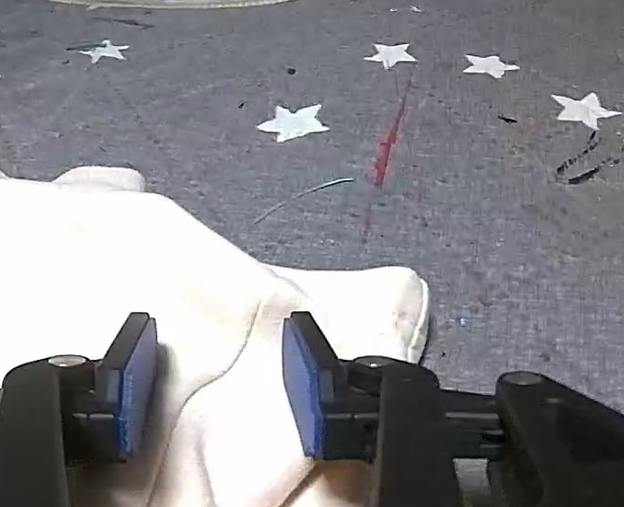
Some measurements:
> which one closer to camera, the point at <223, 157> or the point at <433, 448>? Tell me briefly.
That's the point at <433, 448>.
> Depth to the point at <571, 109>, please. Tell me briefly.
The depth is 27.4 cm.
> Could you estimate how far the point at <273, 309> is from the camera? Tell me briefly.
About 15.3 cm from the camera.
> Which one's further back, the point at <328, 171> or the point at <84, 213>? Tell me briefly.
It's the point at <328, 171>.
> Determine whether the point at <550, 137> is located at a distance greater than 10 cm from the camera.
Yes.
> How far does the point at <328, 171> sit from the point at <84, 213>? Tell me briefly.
About 9.2 cm apart.
